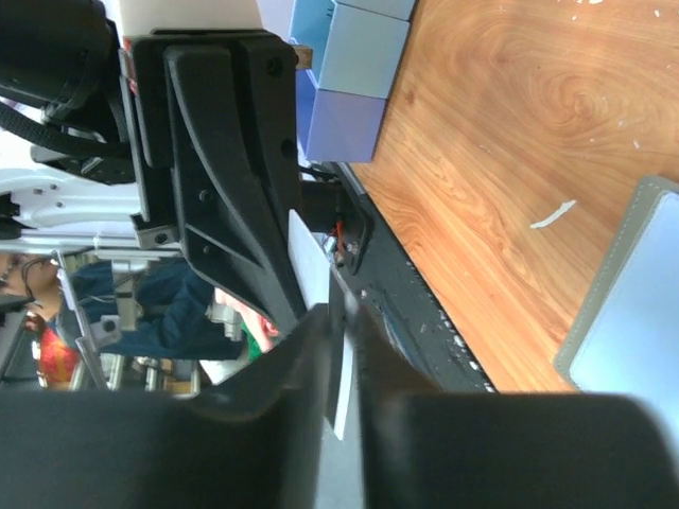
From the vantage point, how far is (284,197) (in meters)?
0.187

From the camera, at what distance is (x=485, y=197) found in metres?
0.295

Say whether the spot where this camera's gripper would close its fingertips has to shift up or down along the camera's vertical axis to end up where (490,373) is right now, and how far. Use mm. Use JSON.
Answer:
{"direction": "down", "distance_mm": 57}

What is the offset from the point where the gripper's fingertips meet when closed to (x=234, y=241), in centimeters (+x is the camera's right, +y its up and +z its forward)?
(-4.5, 2.4, 4.7)

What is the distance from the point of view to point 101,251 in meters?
0.818

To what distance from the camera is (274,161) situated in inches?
7.32

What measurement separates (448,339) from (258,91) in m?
0.230

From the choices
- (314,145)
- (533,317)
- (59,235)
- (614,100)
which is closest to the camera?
(614,100)

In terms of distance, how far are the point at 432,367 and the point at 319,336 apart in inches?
10.41

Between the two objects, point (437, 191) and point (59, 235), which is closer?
point (437, 191)

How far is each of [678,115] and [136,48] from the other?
209 mm

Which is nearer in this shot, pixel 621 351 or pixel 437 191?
pixel 621 351

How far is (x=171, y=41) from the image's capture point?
167 mm

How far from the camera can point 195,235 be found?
0.212 meters

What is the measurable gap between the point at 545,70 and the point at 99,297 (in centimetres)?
94.0

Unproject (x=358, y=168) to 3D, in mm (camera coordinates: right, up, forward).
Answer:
(22, 100, 528)

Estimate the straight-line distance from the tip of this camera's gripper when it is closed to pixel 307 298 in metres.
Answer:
0.028

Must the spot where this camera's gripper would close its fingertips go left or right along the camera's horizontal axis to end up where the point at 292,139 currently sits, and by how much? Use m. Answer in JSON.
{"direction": "left", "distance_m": 0.020}

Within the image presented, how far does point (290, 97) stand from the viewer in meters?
0.187

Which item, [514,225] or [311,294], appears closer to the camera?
[311,294]

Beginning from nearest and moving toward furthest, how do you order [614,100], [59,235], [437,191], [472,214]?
[614,100] < [472,214] < [437,191] < [59,235]

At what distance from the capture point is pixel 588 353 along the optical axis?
0.655ft

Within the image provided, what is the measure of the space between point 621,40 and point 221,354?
1.552 meters

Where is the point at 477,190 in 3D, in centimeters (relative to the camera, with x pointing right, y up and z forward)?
(9.4, 4.3, 30.4)

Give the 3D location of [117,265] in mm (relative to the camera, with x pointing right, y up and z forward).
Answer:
(-411, -20, 862)

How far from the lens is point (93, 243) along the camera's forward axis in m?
0.808

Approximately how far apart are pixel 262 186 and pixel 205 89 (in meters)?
0.041
